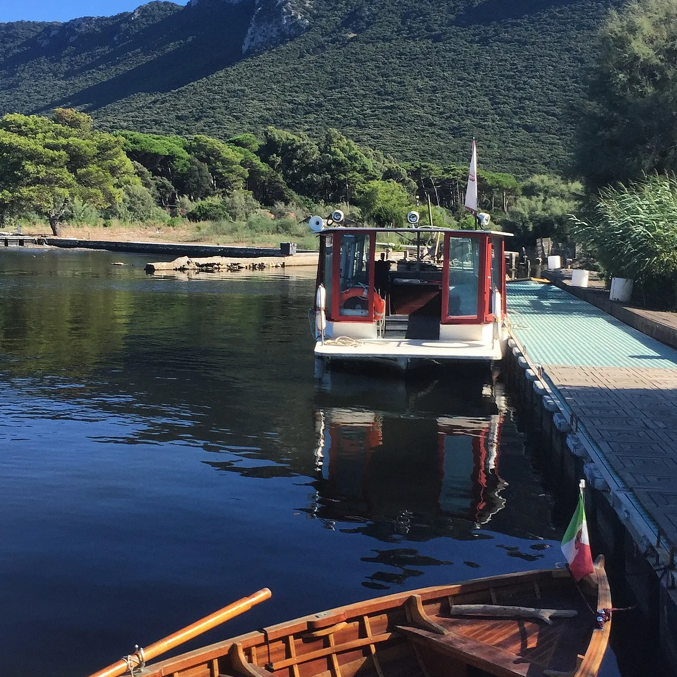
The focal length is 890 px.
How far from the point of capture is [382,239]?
162 ft

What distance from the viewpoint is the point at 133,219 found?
7216 cm

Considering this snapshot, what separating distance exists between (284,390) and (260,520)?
7188mm

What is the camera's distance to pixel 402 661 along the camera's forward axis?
5961mm

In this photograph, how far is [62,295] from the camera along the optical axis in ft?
105

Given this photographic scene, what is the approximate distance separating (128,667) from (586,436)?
7023 millimetres

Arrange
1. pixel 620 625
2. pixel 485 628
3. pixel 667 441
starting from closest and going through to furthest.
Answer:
pixel 485 628
pixel 620 625
pixel 667 441

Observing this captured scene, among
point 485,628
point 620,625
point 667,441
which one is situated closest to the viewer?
point 485,628

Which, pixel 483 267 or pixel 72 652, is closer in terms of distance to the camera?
pixel 72 652

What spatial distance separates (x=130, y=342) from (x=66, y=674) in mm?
15944

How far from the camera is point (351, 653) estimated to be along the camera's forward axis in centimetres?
581

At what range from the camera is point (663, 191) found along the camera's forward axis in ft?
75.5

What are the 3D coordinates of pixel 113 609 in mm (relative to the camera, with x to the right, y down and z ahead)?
(-1892, 2280, 7526)

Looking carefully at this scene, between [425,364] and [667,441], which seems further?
[425,364]

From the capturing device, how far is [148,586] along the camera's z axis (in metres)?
7.97

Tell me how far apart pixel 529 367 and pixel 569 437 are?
4.66 meters

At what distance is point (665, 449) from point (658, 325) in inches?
367

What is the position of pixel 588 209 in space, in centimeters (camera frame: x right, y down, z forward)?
(931, -479, 3313)

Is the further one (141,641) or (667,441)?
(667,441)

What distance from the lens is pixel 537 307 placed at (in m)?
24.6

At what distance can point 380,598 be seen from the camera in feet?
19.4

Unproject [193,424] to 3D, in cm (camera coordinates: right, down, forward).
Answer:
(-228, 135, 1403)

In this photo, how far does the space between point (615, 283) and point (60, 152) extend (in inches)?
2150
